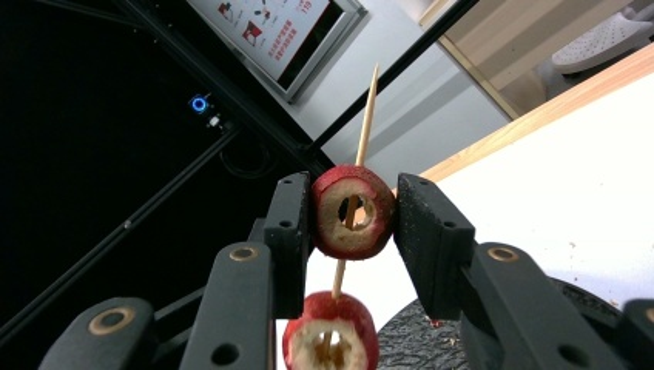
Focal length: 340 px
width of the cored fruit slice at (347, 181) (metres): 0.026
